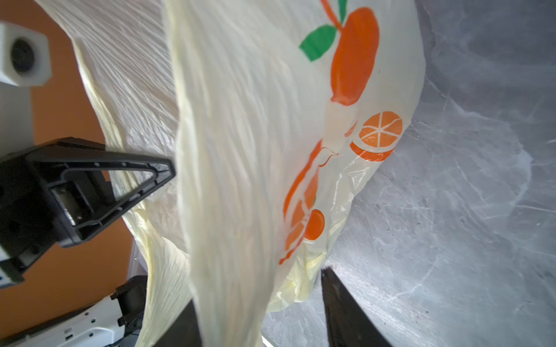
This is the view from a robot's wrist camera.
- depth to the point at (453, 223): 226 mm
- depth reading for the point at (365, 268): 274 mm
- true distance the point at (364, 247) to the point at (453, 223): 105 mm
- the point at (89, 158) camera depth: 132 mm
